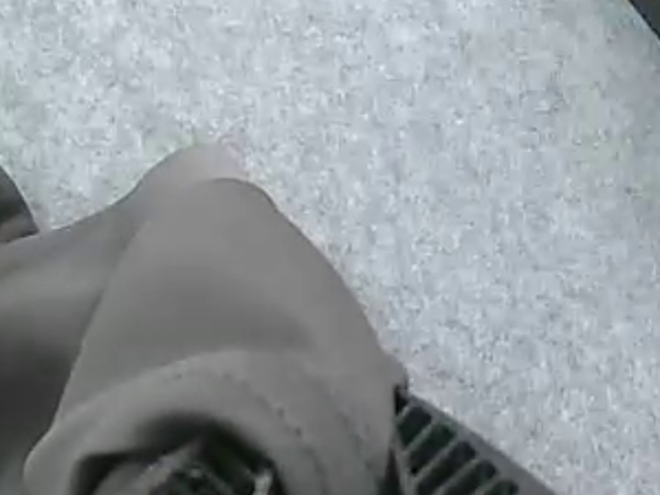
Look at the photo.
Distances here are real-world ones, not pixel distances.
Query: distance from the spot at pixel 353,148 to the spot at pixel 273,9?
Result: Around 2.6 inches
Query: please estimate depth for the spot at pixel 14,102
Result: Around 14.5 inches
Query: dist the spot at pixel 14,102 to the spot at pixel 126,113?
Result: Around 1.5 inches
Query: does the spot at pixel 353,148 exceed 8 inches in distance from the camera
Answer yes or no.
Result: Yes
